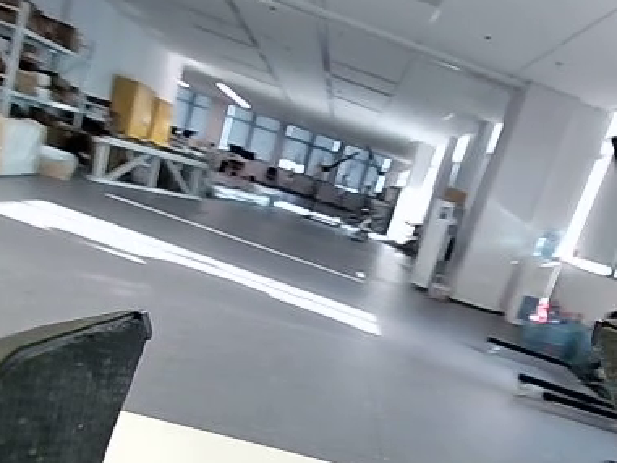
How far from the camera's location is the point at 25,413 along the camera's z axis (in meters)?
0.070

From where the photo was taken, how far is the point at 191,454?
412 mm

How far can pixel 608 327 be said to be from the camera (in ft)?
0.278

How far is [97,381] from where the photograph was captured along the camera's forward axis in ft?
0.284

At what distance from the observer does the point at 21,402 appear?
69mm

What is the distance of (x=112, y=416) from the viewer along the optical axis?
92mm

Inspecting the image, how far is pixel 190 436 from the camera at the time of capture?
435 millimetres

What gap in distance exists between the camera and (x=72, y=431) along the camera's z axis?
80 mm
